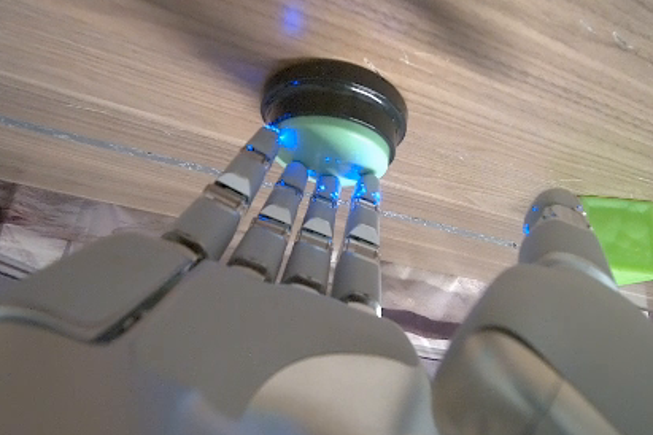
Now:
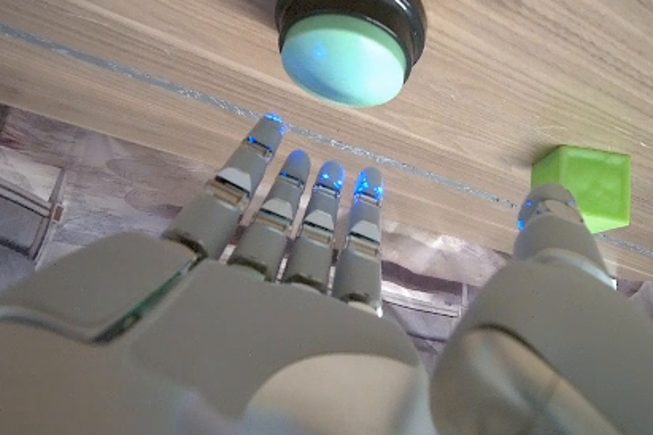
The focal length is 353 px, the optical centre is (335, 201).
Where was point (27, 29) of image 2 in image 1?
[29, 119]
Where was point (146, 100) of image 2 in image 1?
[149, 173]
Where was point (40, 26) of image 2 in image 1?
[41, 116]
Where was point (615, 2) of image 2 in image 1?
[629, 67]
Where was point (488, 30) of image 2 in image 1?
[494, 99]
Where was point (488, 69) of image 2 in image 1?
[496, 132]
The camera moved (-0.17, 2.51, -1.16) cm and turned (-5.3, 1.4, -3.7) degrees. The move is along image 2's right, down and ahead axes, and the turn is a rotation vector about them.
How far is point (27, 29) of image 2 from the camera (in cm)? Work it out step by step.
Match in image 1: (29, 119)
Lens distortion: small, but non-square pixels can throw off triangulation
Depth ≈ 28.4 cm
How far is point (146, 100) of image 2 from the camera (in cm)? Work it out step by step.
Match in image 1: (149, 173)
Lens distortion: small, but non-square pixels can throw off triangulation
Depth ≈ 37.5 cm
